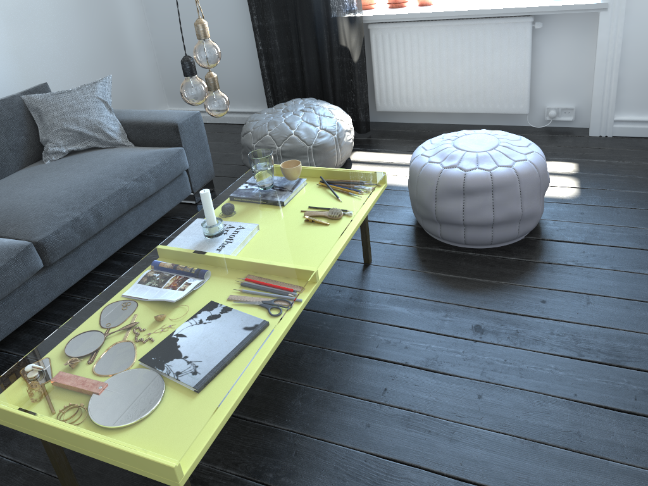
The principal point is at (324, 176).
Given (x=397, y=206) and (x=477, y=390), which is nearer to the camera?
(x=477, y=390)

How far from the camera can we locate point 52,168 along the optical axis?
2776 millimetres

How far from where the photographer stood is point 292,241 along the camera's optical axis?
1144 cm

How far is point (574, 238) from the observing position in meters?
2.36

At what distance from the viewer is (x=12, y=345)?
2.15m

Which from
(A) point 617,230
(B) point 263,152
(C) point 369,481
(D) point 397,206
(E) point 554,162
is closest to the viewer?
(C) point 369,481

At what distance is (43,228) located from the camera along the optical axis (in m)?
2.21

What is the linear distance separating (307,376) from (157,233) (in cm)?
134

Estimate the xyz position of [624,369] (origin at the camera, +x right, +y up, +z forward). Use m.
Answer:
(0.91, -0.59, 1.70)

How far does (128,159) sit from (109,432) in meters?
9.10

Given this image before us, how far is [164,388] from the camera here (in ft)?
34.2

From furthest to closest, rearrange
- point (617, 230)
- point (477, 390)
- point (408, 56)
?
point (408, 56), point (617, 230), point (477, 390)

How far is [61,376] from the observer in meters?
10.5

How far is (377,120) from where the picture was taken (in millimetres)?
3974

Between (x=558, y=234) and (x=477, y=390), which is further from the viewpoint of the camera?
(x=558, y=234)

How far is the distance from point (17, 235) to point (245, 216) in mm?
9785

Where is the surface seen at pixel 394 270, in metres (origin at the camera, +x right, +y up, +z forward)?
(0.29, -0.39, 2.30)

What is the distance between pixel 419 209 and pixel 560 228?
2.05 feet

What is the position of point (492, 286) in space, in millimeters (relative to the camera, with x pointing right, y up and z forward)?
(644, -423, 2135)

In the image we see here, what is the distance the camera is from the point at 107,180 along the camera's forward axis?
255 cm

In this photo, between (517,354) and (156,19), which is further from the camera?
(156,19)

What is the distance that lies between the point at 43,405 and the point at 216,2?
30.8 ft

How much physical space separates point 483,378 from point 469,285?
0.48 m
